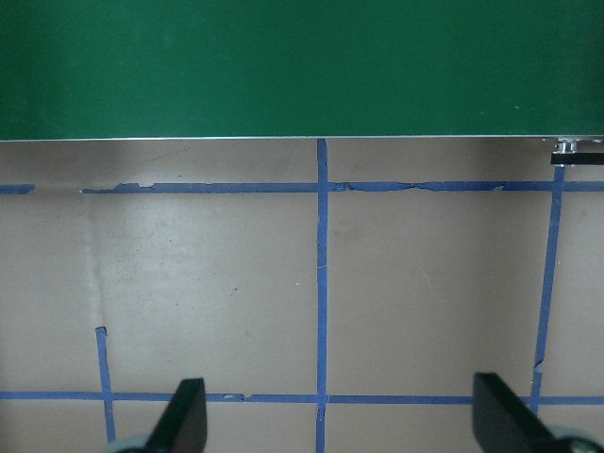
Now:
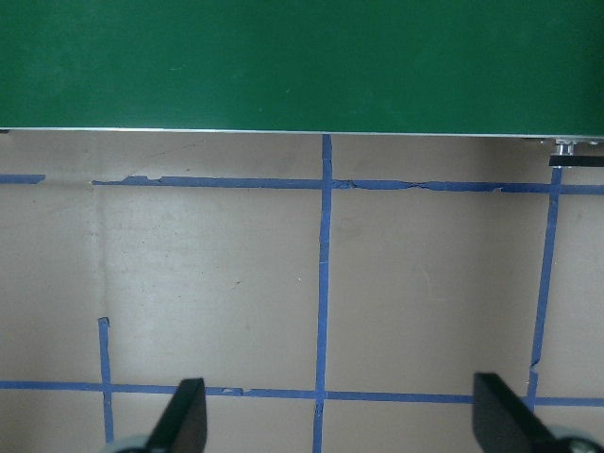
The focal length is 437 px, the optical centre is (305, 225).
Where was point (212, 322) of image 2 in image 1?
[211, 329]
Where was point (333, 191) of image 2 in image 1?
[330, 194]
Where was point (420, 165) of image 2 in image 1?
[418, 165]
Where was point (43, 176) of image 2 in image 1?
[33, 186]
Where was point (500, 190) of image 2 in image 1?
[501, 188]
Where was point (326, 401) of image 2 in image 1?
[328, 405]
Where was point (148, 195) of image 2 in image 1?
[141, 203]
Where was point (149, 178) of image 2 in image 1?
[141, 186]
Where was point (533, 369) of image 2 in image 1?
[537, 369]
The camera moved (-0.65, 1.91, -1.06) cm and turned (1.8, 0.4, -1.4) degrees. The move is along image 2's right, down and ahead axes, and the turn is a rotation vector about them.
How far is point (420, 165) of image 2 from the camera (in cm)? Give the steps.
Same point in image 1: (418, 165)
Lens distortion: small
With the camera's turn undone = (418, 165) rotated by (-1.8, -0.4, 1.4) degrees = (416, 182)
Parallax in y = 182 - 165 = 17 px
Pixels from centre = 182 - 225 = -43 px
Depth = (focal length · move down - pixels from centre · move ahead) / parallax = (437 · 1.91 - (-43) · (-1.06)) / 17 = (834.67 - 45.58) / 17 = 789.09 / 17 = 46.4 cm
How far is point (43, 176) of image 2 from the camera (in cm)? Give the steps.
Same point in image 1: (33, 186)
Lens distortion: small
With the camera's turn undone = (33, 186) rotated by (-1.8, -0.4, 1.4) degrees = (30, 193)
Parallax in y = 193 - 176 = 17 px
Pixels from centre = 193 - 225 = -32 px
Depth = (focal length · move down - pixels from centre · move ahead) / parallax = (437 · 1.91 - (-32) · (-1.06)) / 17 = (834.67 - 33.92) / 17 = 800.75 / 17 = 47.1 cm
